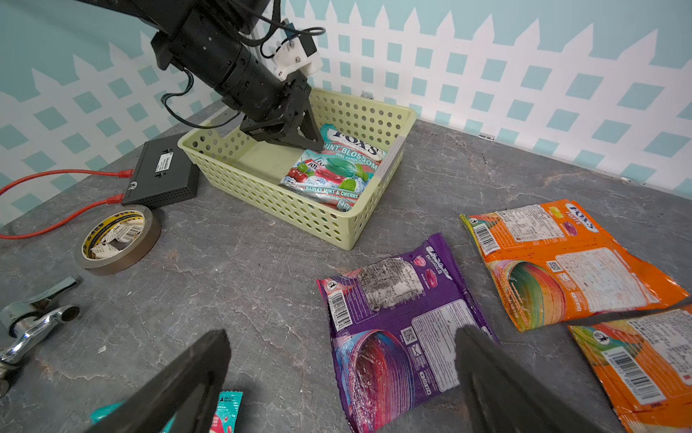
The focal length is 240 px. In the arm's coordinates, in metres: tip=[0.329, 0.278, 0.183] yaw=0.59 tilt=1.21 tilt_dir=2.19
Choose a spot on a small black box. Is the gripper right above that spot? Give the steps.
Small black box: pixel (167, 175)
Where the gripper would land: (354, 403)
Error right in the picture ≈ -0.304 m
Error up in the picture ≈ 0.284 m
Picture right, in the arm's axes = (cos(yaw), sin(yaw)) = (cos(0.59), sin(0.59)) = (0.831, 0.556)
Picture up, in the arm's axes = (-sin(yaw), cos(yaw)) = (-0.556, 0.831)
Move = error right · picture right + error up · picture up = -0.304 · (0.831, 0.556) + 0.284 · (-0.556, 0.831) = (-0.411, 0.067) m
Target = tip + move = (0.329, 0.278) + (-0.411, 0.067) = (-0.082, 0.345) m
Length of the move = √((-0.411)² + 0.067²) = 0.416 m
Lined up (within 0.02 m)? 0.416 ≥ 0.02, so no
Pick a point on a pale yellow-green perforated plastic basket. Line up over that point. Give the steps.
Pale yellow-green perforated plastic basket: pixel (234, 151)
Where the gripper would land: (354, 403)
Error right in the picture ≈ -0.203 m
Error up in the picture ≈ 0.336 m
Picture right, in the arm's axes = (cos(yaw), sin(yaw)) = (cos(0.59), sin(0.59)) = (0.831, 0.556)
Picture up, in the arm's axes = (-sin(yaw), cos(yaw)) = (-0.556, 0.831)
Move = error right · picture right + error up · picture up = -0.203 · (0.831, 0.556) + 0.336 · (-0.556, 0.831) = (-0.356, 0.166) m
Target = tip + move = (0.329, 0.278) + (-0.356, 0.166) = (-0.027, 0.444) m
Length of the move = √((-0.356)² + 0.166²) = 0.393 m
Lined up to begin with (within 0.02 m)? 0.393 ≥ 0.02, so no
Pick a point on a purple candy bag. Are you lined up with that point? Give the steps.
Purple candy bag: pixel (400, 304)
Where the gripper would land: (354, 403)
Error right in the picture ≈ 0.049 m
Error up in the picture ≈ 0.075 m
Picture right, in the arm's axes = (cos(yaw), sin(yaw)) = (cos(0.59), sin(0.59)) = (0.831, 0.556)
Picture up, in the arm's axes = (-sin(yaw), cos(yaw)) = (-0.556, 0.831)
Move = error right · picture right + error up · picture up = 0.049 · (0.831, 0.556) + 0.075 · (-0.556, 0.831) = (-0.001, 0.090) m
Target = tip + move = (0.329, 0.278) + (-0.001, 0.090) = (0.328, 0.368) m
Length of the move = √((-0.001)² + 0.090²) = 0.090 m
Lined up (within 0.02 m)? 0.090 ≥ 0.02, so no
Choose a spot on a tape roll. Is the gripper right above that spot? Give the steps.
Tape roll: pixel (131, 250)
Where the gripper would land: (354, 403)
Error right in the picture ≈ -0.294 m
Error up in the picture ≈ 0.152 m
Picture right, in the arm's axes = (cos(yaw), sin(yaw)) = (cos(0.59), sin(0.59)) = (0.831, 0.556)
Picture up, in the arm's axes = (-sin(yaw), cos(yaw)) = (-0.556, 0.831)
Move = error right · picture right + error up · picture up = -0.294 · (0.831, 0.556) + 0.152 · (-0.556, 0.831) = (-0.329, -0.037) m
Target = tip + move = (0.329, 0.278) + (-0.329, -0.037) = (0.000, 0.241) m
Length of the move = √((-0.329)² + (-0.037)²) = 0.331 m
Lined up (within 0.02 m)? 0.331 ≥ 0.02, so no
